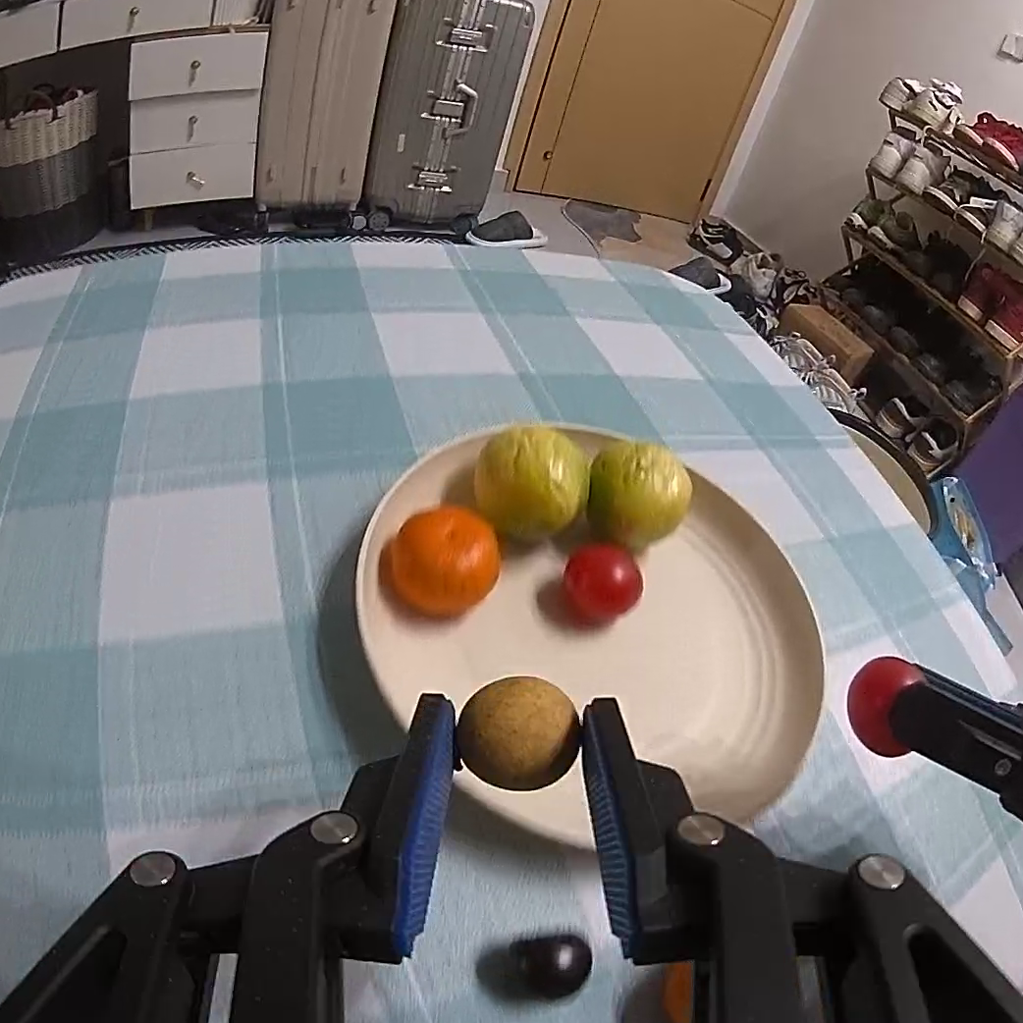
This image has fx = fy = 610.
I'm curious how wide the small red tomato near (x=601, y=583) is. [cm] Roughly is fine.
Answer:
It measures about 3 cm.
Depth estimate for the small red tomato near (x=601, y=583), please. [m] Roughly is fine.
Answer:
About 0.23 m.
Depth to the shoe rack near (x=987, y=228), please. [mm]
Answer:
987 mm from the camera.
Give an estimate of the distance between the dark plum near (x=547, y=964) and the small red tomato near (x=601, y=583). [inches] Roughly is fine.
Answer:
Somewhere around 6 in.
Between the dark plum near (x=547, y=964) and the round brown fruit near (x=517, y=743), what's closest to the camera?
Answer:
It's the round brown fruit.
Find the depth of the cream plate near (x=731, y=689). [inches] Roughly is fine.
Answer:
Somewhere near 10 in.
